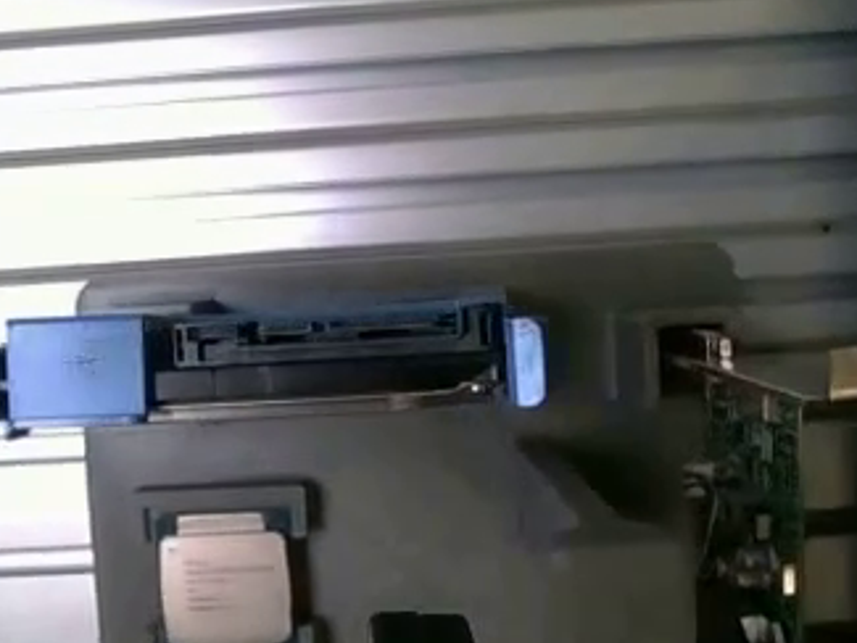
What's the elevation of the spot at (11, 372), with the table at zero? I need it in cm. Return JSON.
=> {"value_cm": 15.8}
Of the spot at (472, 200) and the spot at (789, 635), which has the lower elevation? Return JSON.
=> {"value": "spot at (472, 200)"}
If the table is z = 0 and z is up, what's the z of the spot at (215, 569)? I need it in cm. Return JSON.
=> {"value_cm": 2.2}
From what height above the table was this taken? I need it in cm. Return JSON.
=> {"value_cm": 34.3}
